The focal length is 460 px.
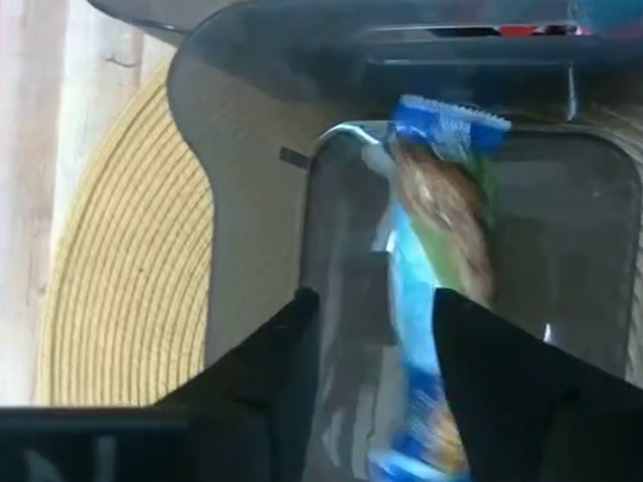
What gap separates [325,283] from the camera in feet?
0.592

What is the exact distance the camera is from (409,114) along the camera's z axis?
0.481 ft

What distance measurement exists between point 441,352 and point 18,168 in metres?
0.236

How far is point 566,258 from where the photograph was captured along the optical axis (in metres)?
0.154

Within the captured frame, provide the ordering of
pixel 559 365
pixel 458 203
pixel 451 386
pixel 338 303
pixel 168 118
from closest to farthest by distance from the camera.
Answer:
pixel 559 365 < pixel 451 386 < pixel 458 203 < pixel 338 303 < pixel 168 118

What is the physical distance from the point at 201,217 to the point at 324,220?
0.187ft

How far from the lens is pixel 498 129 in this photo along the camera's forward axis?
0.153 metres

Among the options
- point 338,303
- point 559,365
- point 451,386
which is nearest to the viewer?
point 559,365

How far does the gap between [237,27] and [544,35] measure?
7.0 centimetres

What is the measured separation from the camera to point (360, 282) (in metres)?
0.176

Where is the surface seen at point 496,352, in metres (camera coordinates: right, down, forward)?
(0.029, 0.018, 0.073)

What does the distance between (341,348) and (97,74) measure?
17.3 centimetres

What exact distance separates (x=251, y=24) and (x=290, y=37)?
0.010 m

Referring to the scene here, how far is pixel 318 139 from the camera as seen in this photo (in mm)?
176

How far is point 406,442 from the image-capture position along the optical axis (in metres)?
0.143

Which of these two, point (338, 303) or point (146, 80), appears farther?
point (146, 80)

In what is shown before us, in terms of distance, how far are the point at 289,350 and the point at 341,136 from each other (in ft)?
0.383

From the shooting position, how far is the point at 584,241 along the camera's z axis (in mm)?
152

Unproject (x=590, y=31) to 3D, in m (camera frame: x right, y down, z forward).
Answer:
(0.060, -0.046, 0.097)

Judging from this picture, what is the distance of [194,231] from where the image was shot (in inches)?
7.93

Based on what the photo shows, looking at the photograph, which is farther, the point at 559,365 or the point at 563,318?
the point at 563,318

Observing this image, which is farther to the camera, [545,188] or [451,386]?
[545,188]

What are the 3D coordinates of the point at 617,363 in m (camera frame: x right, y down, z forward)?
(0.100, 0.042, 0.150)
